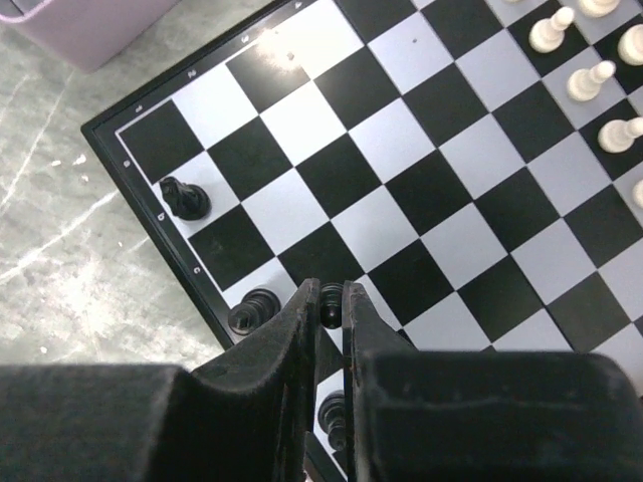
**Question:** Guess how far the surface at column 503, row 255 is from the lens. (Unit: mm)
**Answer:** The depth is 209 millimetres.

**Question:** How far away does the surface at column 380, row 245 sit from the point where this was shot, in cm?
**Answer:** The camera is 21.3 centimetres from the surface at column 380, row 245.

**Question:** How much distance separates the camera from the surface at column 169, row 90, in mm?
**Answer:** About 221 millimetres from the camera.

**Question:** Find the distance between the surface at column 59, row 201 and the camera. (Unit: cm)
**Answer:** The surface at column 59, row 201 sits about 24.0 centimetres away.

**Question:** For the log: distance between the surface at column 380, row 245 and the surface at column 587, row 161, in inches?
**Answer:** Approximately 4.4 inches.

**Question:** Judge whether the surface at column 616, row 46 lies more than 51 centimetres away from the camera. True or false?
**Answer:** False

